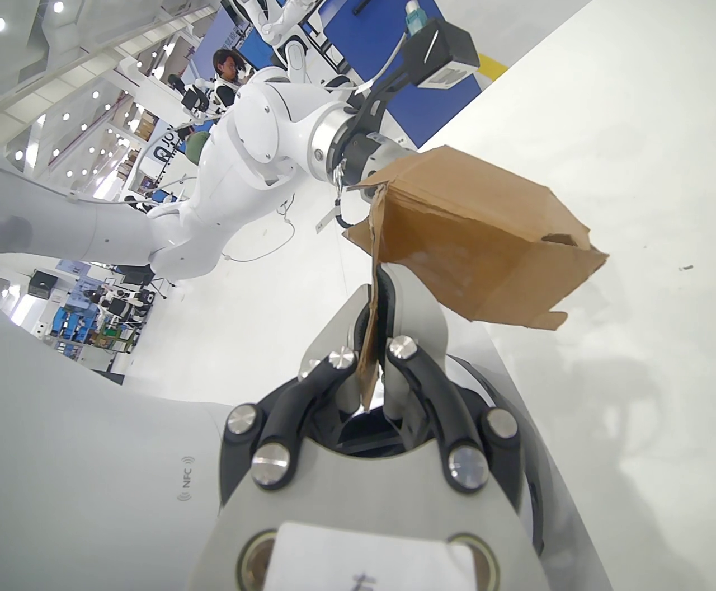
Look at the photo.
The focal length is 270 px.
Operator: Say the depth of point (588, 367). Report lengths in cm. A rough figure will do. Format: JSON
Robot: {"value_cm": 28}
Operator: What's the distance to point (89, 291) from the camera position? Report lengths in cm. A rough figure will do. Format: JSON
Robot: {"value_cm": 406}
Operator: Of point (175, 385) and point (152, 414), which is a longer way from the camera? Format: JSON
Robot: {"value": "point (175, 385)"}
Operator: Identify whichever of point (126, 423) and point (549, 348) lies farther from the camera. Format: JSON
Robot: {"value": "point (549, 348)"}
